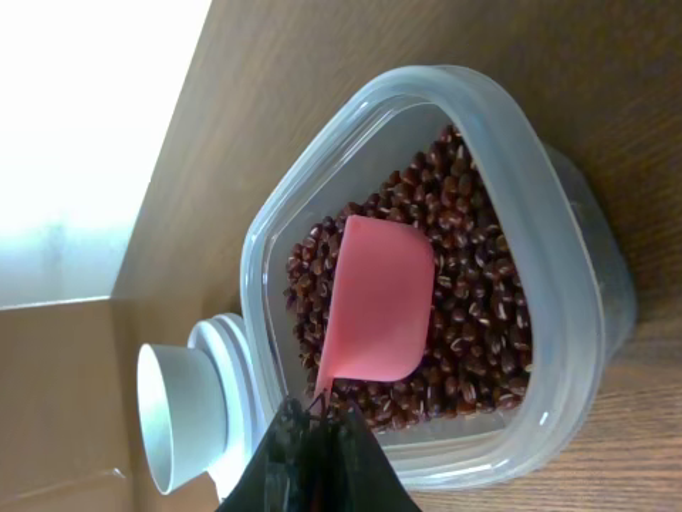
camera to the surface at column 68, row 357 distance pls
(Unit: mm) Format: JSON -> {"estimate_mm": 1063}
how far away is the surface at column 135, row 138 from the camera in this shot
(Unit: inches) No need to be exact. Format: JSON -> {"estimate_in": 24}
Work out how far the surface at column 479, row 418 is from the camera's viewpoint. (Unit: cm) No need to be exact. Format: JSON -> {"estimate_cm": 15}
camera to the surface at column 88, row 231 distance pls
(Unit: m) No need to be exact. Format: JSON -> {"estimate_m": 0.82}
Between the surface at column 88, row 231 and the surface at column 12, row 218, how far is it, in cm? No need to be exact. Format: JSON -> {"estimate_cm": 13}
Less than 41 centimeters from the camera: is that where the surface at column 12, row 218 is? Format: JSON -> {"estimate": false}
